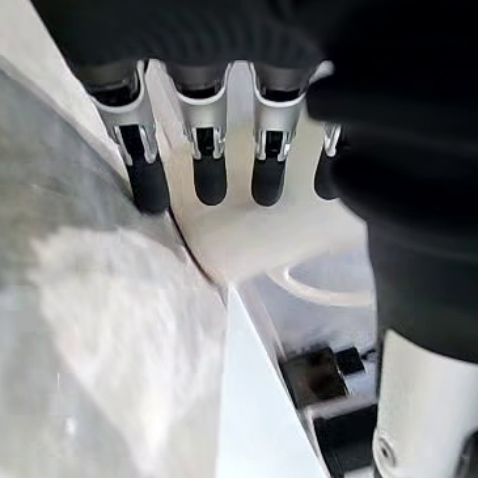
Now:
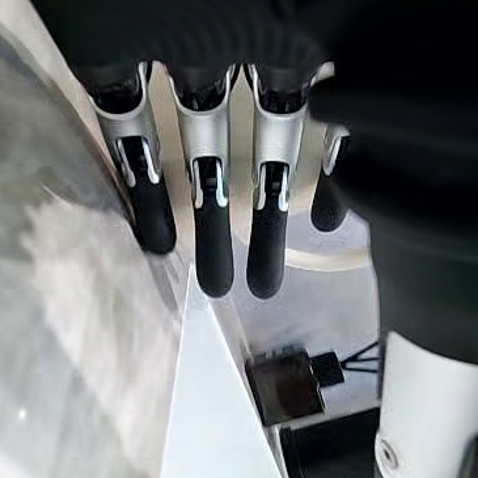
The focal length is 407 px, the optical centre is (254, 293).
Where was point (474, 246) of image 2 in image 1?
on the gripper
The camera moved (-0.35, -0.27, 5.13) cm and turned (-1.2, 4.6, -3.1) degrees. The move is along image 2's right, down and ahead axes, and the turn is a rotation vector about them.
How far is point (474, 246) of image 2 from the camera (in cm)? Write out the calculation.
Match in image 1: it moves with the camera, so can't triangulate
Depth ~ 5.5 cm
